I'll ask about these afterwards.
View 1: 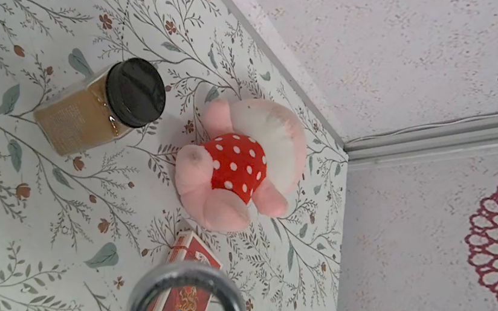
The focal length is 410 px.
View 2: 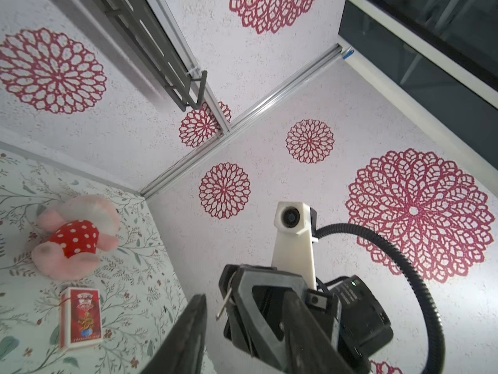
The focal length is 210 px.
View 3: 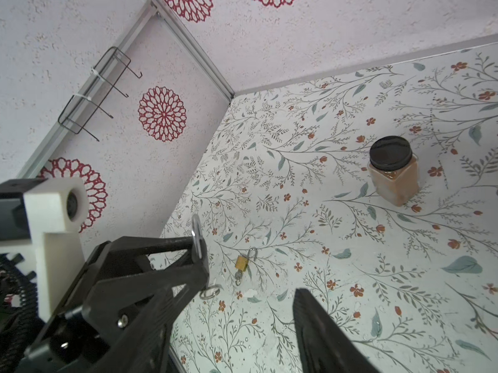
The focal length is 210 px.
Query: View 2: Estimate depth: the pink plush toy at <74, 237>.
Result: Approximately 0.371 meters.
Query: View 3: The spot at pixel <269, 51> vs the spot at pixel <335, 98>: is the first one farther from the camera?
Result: Yes.
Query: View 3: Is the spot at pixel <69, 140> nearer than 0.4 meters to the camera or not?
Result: No.
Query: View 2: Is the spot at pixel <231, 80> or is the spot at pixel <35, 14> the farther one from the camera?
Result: The spot at pixel <231, 80>.
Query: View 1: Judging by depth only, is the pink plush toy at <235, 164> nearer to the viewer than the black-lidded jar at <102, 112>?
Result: No.
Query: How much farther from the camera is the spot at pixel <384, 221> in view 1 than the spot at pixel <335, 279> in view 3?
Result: 0.434 meters.
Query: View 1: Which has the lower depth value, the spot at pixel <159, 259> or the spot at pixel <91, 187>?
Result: The spot at pixel <91, 187>.
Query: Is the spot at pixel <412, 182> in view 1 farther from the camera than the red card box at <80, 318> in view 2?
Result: Yes.
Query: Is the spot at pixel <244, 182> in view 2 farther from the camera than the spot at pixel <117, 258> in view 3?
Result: Yes.
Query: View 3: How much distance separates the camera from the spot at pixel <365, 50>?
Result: Approximately 0.506 meters.
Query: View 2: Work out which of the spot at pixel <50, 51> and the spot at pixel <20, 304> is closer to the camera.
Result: The spot at pixel <20, 304>.
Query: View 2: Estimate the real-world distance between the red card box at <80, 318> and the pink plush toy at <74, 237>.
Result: Approximately 0.128 meters.
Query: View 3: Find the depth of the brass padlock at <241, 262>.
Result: Approximately 0.439 meters.
